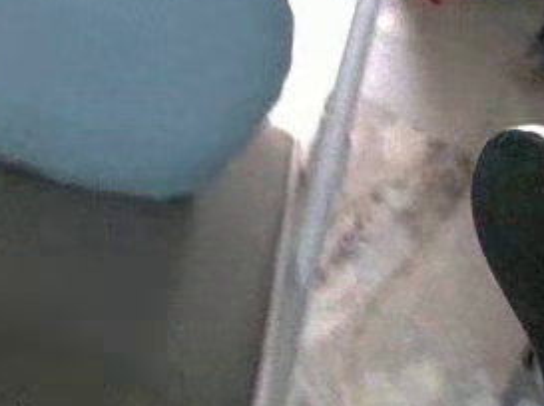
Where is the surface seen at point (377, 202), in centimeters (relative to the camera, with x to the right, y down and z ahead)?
(15.7, -0.5, 127.4)

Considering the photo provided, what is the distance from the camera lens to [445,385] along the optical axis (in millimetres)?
1068

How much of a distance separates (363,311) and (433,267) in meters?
0.144

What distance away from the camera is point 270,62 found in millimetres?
579

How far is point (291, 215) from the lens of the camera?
2.188ft

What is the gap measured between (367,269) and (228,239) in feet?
1.913

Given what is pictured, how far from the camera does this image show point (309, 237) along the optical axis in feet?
2.128

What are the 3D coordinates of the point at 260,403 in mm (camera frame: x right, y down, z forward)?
(-9, 123, 531)

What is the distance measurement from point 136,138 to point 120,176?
0.037 m

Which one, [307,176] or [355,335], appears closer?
[307,176]

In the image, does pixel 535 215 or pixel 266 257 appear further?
pixel 266 257

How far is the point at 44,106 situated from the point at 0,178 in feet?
0.241

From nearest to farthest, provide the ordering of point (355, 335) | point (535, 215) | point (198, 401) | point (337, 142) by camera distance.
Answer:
point (535, 215), point (198, 401), point (337, 142), point (355, 335)

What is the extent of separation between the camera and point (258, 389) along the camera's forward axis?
537 mm

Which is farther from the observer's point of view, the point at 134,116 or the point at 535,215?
the point at 134,116

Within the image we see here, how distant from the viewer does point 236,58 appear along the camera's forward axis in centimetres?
56.6

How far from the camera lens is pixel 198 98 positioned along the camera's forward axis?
1.894 feet

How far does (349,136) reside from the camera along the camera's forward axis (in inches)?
25.20

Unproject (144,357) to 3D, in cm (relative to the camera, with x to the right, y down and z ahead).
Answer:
(-8.2, 9.7, 53.3)

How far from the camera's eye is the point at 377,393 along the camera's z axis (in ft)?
3.408

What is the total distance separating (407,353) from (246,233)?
1.719 ft

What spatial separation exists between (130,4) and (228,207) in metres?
0.180

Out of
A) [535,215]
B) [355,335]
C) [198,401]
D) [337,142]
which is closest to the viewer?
[535,215]
